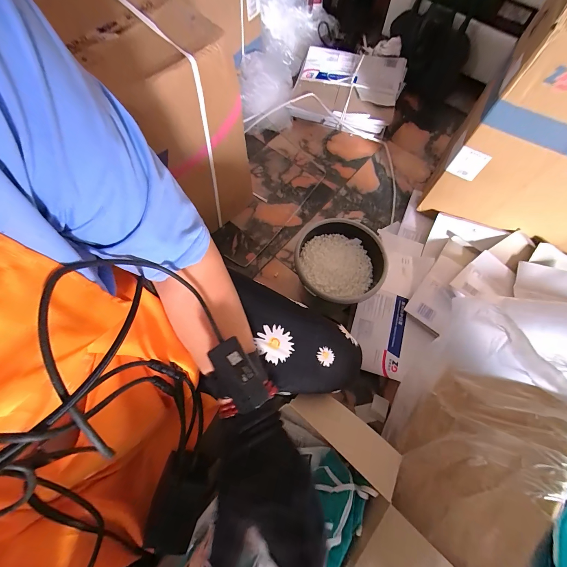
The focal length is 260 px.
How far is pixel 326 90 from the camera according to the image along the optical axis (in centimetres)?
116.0

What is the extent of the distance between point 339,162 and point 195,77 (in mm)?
714

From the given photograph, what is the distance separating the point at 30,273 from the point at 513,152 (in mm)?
1046

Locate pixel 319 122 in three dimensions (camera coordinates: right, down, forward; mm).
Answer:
(157, -695, 1137)

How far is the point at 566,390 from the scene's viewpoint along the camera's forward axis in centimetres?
33.2

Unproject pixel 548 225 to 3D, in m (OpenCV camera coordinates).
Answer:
(0.840, -0.184, 0.837)

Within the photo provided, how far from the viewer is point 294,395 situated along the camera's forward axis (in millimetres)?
396

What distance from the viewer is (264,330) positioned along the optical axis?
35.3 centimetres

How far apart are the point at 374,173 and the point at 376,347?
2.455 ft

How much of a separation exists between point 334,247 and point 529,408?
0.523 metres

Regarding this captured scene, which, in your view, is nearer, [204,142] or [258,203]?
[204,142]

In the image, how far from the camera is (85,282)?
0.699ft

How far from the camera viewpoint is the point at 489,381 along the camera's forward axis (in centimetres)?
40.8

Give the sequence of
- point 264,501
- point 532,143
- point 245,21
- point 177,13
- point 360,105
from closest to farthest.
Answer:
point 264,501
point 177,13
point 532,143
point 245,21
point 360,105

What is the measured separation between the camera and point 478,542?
28.9cm

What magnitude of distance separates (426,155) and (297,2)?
0.939 meters

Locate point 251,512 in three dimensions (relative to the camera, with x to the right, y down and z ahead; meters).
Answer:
(-0.028, 0.203, 0.233)

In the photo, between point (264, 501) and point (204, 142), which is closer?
point (264, 501)

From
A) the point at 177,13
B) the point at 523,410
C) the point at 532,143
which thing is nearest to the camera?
the point at 523,410

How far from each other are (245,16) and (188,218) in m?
1.142

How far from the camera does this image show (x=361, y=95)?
1150 mm

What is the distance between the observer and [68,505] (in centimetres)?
27.3

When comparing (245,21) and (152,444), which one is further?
(245,21)
